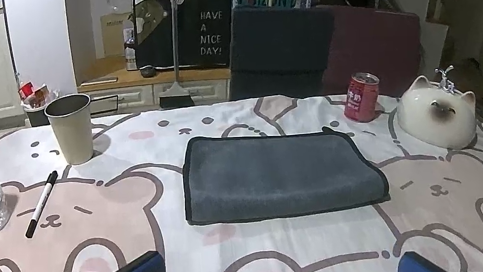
(1) To get the black pen seen at [52, 178] more centred, should the arm rotate the camera a bit right?
1. yes
2. no
Solution: 2. no
(2) To set a cup down right next to the white cat-shaped ceramic seen at [438, 116], which side of the image should it go on, left or right?
1. right
2. left
Solution: 1. right
(3) Which side of the white cat-shaped ceramic seen at [438, 116], left or right from the camera's view, can a gripper come in from sideways with no risk of bumping the red can seen at [365, 86]?
1. right
2. left
Solution: 1. right
(4) If the robot exchanged the positions of the red can seen at [365, 86] and the black pen seen at [52, 178], would the black pen seen at [52, 178] appear on the left or right of the red can seen at [365, 86]?
1. right
2. left
Solution: 1. right
